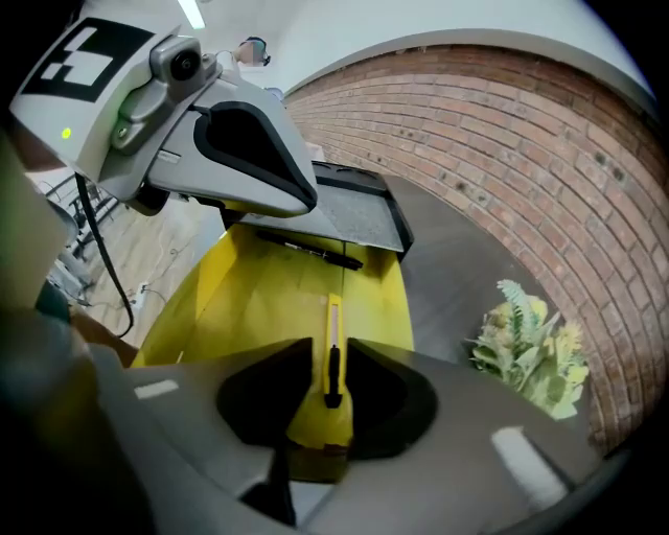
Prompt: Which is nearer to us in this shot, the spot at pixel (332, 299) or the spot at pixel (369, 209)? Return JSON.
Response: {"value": "spot at pixel (332, 299)"}

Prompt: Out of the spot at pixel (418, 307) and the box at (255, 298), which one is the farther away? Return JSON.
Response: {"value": "spot at pixel (418, 307)"}

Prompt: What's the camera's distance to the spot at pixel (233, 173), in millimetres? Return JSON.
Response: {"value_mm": 71}

